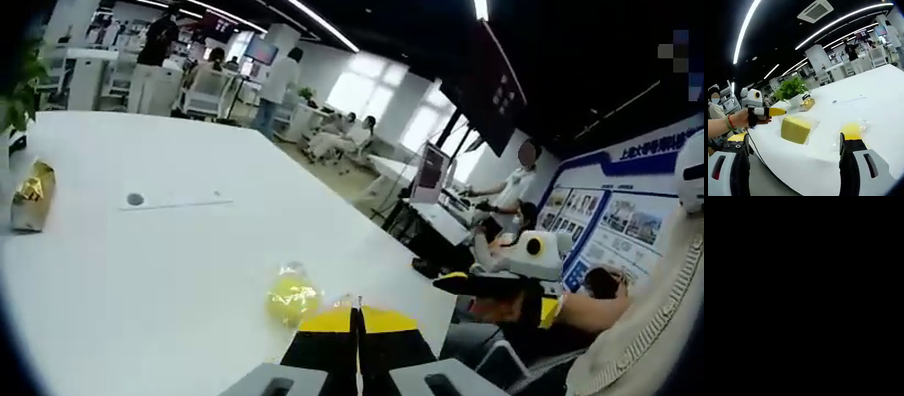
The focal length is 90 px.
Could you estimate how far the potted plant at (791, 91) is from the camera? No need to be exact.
About 87 cm.

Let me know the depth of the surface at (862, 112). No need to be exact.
About 37 cm.

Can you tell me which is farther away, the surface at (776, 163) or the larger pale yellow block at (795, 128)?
The surface at (776, 163).

